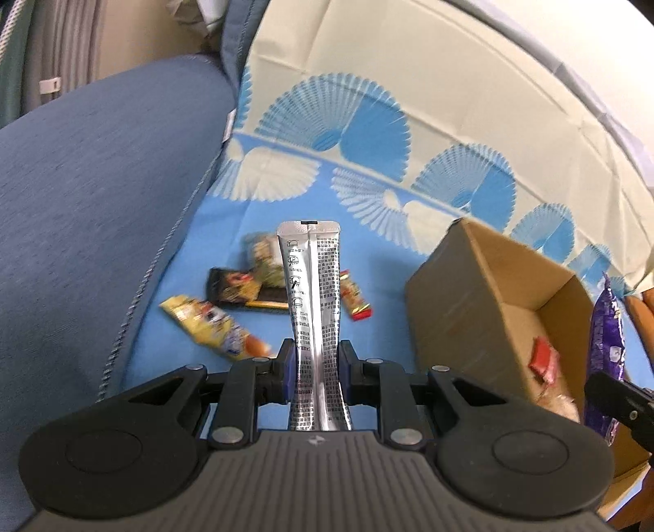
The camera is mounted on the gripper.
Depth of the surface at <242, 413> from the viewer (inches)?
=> About 2.6 in
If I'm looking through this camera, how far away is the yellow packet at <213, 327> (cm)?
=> About 24.8 cm
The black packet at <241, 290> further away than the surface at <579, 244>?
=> Nope
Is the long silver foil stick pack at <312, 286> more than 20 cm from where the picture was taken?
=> Nope
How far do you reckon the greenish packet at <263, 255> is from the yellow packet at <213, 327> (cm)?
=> About 8.8 cm
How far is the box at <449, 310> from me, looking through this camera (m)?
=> About 0.286 m
